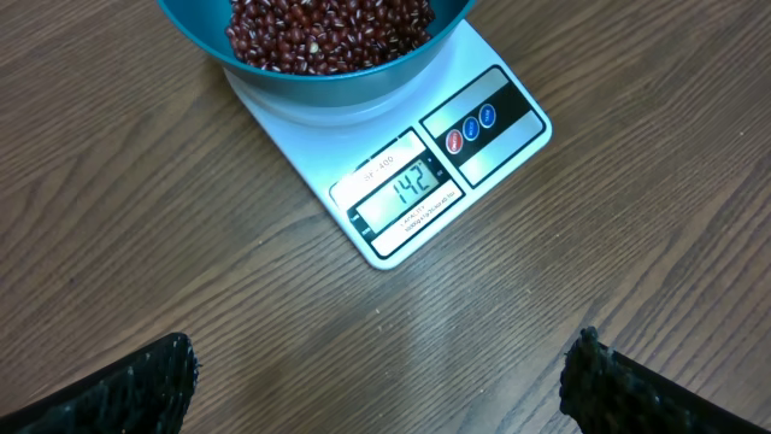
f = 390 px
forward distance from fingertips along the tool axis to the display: 155 millimeters
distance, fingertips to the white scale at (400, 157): 167 millimeters
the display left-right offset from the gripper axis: right 9 millimeters
